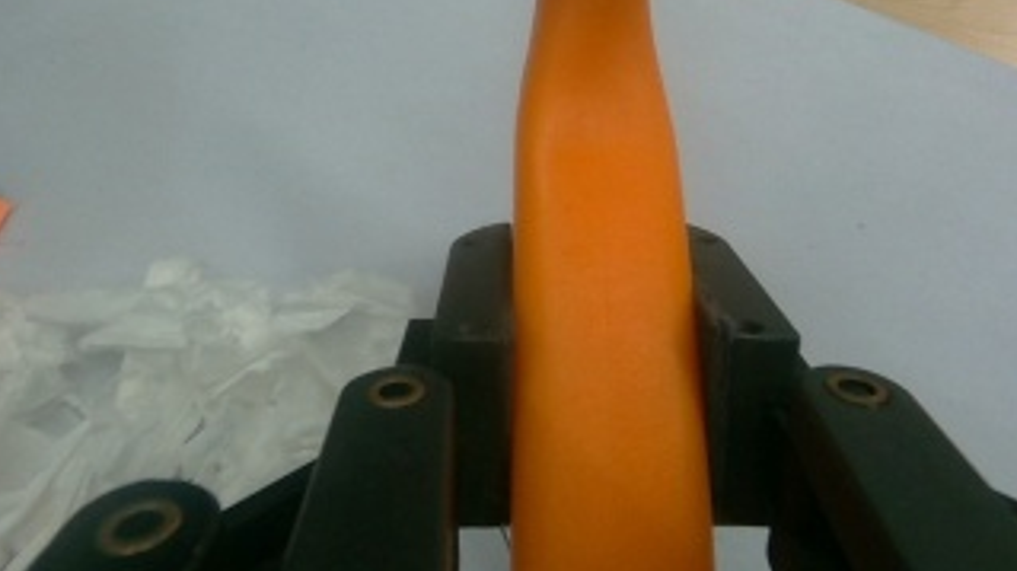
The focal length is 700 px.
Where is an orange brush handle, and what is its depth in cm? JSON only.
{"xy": [613, 566], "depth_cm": 7.0}
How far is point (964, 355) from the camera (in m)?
0.185
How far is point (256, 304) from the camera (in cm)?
15.4
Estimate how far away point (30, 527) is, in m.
0.150
